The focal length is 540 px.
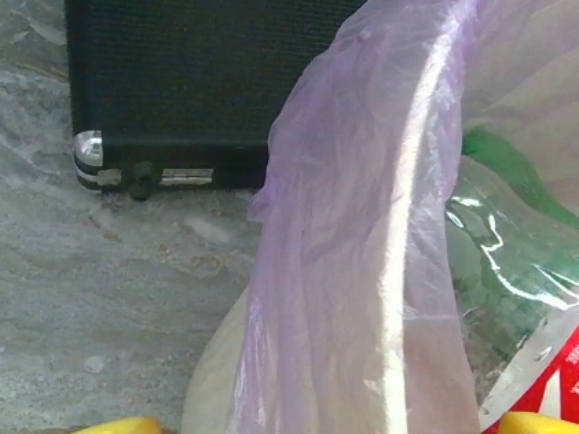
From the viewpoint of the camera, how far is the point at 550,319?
11.7 cm

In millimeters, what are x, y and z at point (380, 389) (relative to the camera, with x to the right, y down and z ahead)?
(11, 21, 66)

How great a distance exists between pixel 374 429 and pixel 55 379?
29.9cm

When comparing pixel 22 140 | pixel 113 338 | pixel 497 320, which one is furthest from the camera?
pixel 22 140

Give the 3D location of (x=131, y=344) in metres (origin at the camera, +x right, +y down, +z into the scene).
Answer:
(-0.098, 0.079, 0.338)

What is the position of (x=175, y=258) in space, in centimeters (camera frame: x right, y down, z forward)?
(-7.6, 2.8, 36.6)

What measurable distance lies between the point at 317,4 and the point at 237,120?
4.85 inches

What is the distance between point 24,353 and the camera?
31.7cm

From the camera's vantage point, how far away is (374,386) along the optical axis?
0.07m

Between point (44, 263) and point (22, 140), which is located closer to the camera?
point (44, 263)

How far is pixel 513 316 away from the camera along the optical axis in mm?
121

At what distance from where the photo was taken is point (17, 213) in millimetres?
344

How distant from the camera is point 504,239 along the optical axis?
0.13 meters

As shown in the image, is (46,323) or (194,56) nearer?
(46,323)

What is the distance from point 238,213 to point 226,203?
0.44 inches

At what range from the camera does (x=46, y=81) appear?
1.252ft

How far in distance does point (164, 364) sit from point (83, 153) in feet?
0.45

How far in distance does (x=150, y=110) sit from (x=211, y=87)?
4.3 cm

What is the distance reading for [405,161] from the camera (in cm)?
7.8

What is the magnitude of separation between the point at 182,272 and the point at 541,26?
26.9cm

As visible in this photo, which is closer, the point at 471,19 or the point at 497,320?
the point at 471,19

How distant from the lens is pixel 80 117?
12.58 inches

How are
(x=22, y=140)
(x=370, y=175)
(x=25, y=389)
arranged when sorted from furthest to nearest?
1. (x=22, y=140)
2. (x=25, y=389)
3. (x=370, y=175)
